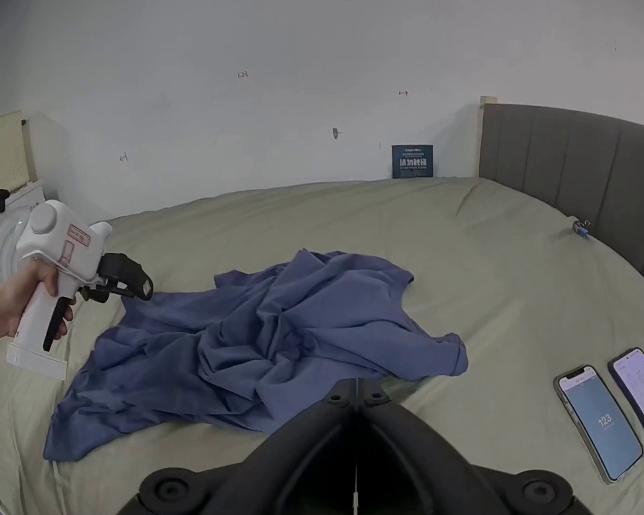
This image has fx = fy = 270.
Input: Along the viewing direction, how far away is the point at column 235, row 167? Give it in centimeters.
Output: Approx. 104.6 centimeters.
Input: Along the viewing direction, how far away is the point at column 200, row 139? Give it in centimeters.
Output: Approx. 98.3 centimeters.
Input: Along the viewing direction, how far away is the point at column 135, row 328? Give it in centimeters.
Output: Approx. 34.5 centimeters.
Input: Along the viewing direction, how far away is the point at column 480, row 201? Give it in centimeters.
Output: Approx. 63.1 centimeters.
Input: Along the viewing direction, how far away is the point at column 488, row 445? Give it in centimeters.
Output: Approx. 16.9 centimeters.
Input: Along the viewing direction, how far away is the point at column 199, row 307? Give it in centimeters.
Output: Approx. 37.4 centimeters.
